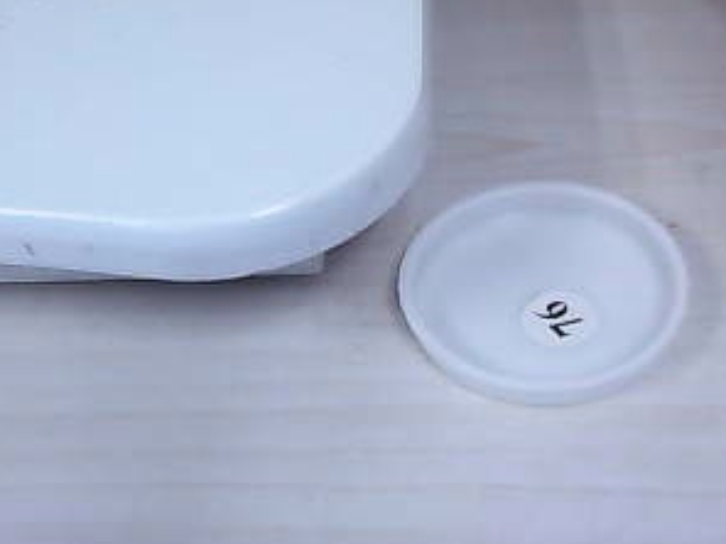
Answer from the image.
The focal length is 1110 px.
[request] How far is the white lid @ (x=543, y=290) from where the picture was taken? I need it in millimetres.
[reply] 283
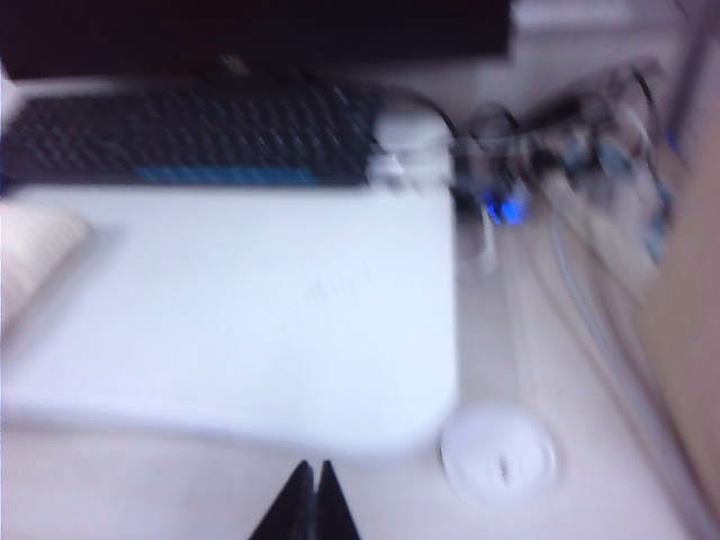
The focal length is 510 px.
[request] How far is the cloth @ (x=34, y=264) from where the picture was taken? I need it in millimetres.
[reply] 395
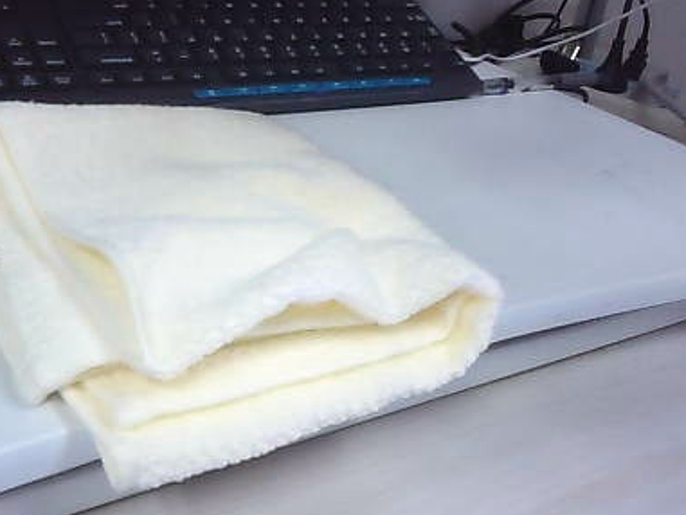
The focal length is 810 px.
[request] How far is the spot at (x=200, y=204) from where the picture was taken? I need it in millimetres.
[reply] 328
